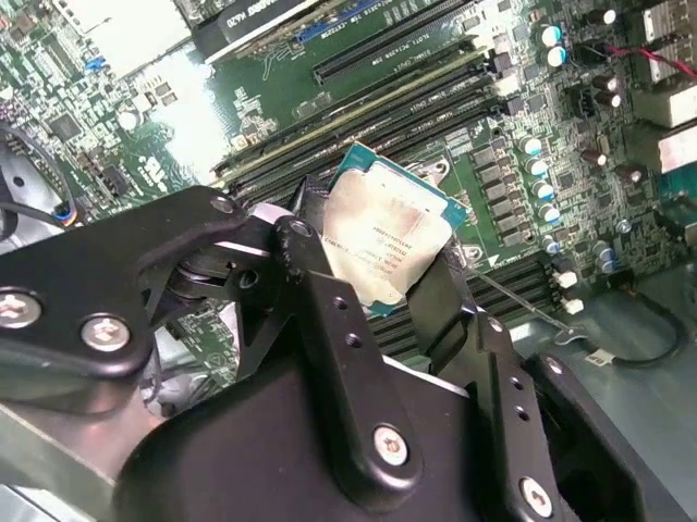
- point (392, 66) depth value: 20.2 centimetres
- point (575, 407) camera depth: 10.2 centimetres
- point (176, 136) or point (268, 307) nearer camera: point (268, 307)
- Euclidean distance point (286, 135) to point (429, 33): 8.2 centimetres
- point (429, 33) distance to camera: 19.5 centimetres
